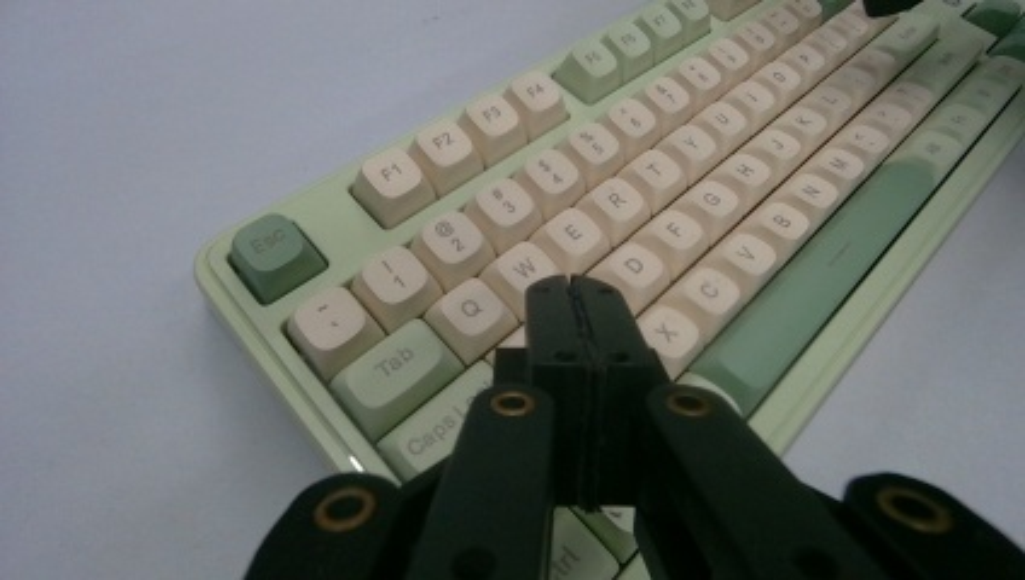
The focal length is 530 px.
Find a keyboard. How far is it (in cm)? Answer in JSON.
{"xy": [738, 160], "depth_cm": 17.1}
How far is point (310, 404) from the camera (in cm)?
12.3
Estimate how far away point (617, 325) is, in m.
0.081
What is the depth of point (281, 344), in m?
0.129
